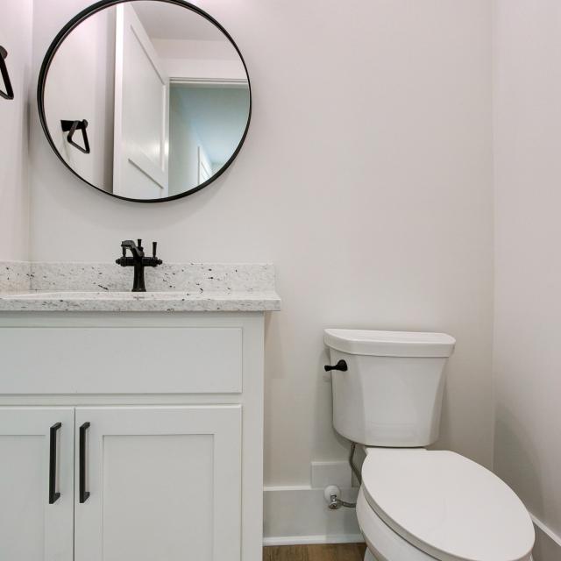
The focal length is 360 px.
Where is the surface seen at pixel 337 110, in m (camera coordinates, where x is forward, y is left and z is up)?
(1.31, -0.20, 0.61)

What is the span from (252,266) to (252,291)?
9 cm

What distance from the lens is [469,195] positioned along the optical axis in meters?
1.33

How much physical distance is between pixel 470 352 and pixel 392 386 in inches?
17.6

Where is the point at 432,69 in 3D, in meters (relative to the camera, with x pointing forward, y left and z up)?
(1.32, -0.56, 0.77)

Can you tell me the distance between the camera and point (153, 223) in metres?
1.28

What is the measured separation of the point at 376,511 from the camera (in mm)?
793

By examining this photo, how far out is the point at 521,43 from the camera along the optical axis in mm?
1188

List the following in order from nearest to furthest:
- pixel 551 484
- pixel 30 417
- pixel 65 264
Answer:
pixel 30 417 → pixel 551 484 → pixel 65 264

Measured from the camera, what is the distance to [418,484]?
0.84 metres

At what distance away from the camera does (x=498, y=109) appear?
130 cm

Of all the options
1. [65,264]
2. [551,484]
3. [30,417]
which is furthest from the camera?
[65,264]

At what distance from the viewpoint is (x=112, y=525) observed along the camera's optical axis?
84 centimetres

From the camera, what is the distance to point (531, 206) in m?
1.14

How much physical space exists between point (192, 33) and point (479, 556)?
161 cm

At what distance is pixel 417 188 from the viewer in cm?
132

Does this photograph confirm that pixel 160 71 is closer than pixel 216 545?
No

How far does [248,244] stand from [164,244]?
11.7 inches

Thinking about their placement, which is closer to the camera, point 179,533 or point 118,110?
point 179,533

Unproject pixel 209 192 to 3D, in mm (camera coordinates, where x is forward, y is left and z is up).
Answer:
(1286, 254, 313)

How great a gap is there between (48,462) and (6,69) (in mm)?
1072

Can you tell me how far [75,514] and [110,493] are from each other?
89 millimetres

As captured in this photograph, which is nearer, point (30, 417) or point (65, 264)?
point (30, 417)
